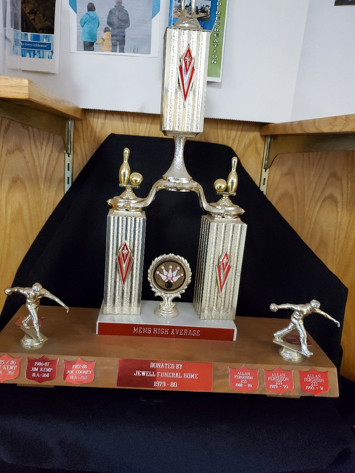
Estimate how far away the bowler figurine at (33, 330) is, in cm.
43.9
